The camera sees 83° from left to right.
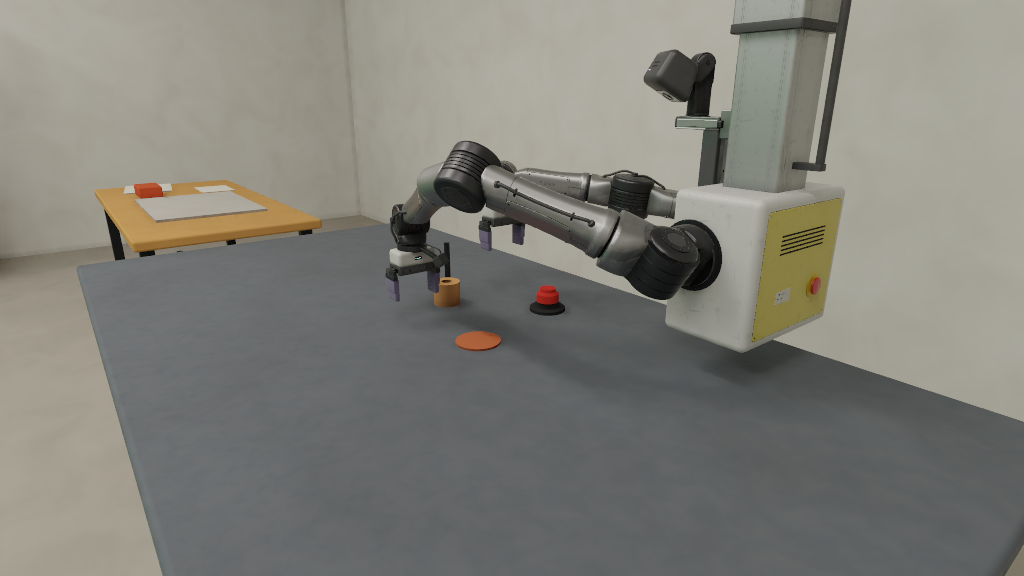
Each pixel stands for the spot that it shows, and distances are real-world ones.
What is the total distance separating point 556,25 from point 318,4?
11.471 feet

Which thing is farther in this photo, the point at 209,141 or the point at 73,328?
the point at 209,141

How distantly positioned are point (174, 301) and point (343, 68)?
570.0 cm

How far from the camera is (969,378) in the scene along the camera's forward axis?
248.7cm

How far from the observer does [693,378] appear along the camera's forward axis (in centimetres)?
112.8

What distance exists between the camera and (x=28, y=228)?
5207 mm

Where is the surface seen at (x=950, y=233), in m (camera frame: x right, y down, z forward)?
(1.829, -0.227, 2.443)

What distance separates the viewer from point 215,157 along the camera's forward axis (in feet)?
19.653

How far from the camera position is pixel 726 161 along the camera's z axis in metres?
1.090

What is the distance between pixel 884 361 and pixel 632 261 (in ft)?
7.723

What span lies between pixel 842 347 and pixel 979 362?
1.784ft

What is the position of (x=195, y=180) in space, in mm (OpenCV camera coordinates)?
(-3204, -1088, 5929)

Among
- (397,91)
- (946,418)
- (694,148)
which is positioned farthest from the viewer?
(397,91)

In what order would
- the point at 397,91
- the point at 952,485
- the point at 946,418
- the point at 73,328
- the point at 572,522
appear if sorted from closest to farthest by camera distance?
the point at 572,522 → the point at 952,485 → the point at 946,418 → the point at 73,328 → the point at 397,91

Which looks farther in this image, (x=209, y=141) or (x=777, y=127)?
(x=209, y=141)

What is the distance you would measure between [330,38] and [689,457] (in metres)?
6.667

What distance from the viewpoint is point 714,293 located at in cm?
105.1

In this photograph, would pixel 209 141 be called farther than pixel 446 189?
Yes

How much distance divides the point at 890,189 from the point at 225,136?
229.98 inches

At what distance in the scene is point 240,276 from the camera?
1.758 m

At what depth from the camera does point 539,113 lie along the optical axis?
428.0 centimetres

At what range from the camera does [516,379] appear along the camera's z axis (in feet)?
3.681

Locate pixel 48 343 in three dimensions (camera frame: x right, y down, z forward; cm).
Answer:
(-268.5, 32.1, 339.2)
